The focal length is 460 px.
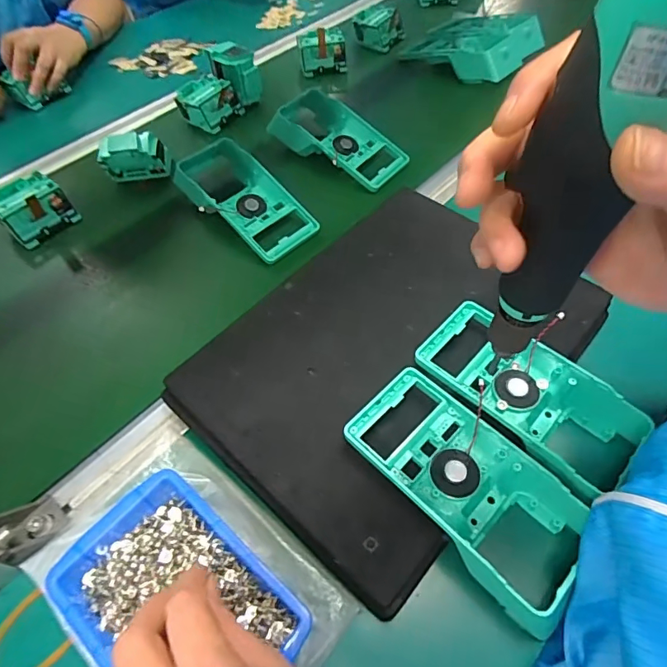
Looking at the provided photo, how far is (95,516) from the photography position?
34.0 centimetres

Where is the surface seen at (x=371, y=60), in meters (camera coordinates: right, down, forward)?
(0.064, -0.454, 0.770)

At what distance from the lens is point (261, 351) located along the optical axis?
1.337ft

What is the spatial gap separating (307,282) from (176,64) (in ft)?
1.90

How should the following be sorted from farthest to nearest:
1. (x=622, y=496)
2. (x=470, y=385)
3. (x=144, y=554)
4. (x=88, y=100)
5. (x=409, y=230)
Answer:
(x=88, y=100) → (x=409, y=230) → (x=470, y=385) → (x=144, y=554) → (x=622, y=496)

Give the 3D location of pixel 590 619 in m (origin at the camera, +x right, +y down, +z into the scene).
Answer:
(0.162, 0.180, 0.291)

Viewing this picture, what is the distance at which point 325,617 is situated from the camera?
1.034 feet

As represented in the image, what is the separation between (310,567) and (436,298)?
251 millimetres

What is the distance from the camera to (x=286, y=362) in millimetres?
403

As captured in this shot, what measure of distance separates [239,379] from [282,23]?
793mm

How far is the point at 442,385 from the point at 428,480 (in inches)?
2.92

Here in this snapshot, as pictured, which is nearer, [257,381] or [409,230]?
[257,381]

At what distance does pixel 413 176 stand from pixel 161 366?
1.470 ft

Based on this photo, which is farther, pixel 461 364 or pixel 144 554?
pixel 461 364

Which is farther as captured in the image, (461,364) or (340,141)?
(340,141)

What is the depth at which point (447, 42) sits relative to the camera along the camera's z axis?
76.0 centimetres

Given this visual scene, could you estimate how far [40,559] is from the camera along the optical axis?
1.073 ft

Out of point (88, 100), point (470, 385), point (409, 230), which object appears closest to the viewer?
point (470, 385)

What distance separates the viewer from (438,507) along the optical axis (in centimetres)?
32.9

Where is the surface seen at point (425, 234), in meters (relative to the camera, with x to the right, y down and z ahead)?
(0.097, -0.105, 0.486)

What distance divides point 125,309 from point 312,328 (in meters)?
0.26

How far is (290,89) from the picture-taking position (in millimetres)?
773

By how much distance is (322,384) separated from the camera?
1.285 ft
